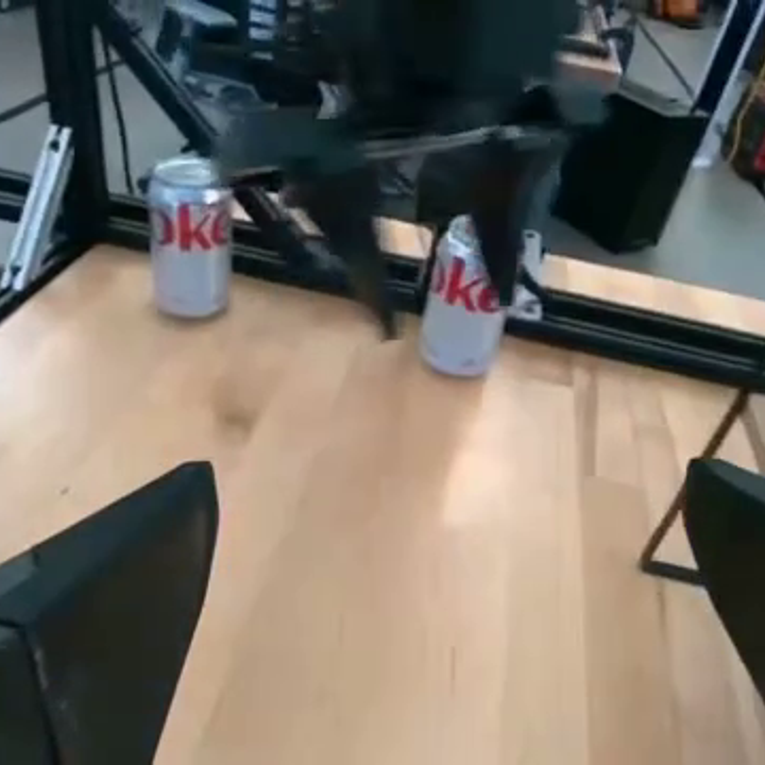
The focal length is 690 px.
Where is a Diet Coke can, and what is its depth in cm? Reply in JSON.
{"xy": [190, 192], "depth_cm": 52.3}
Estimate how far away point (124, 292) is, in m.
0.615
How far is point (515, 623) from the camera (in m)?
0.398
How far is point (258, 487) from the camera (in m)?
0.453
